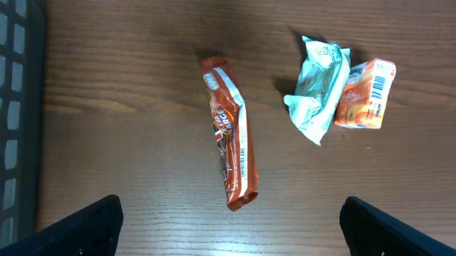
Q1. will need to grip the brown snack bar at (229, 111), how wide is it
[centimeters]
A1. Around 4.2cm.

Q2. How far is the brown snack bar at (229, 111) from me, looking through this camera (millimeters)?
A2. Around 256mm.

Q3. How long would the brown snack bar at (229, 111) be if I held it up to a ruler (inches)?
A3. Around 6.5in.

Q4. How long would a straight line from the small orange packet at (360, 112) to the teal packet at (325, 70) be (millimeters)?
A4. Around 60mm.

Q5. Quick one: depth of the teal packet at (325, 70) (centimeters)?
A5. Around 25.6cm.

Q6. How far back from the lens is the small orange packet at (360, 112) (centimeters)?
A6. Around 24.8cm.

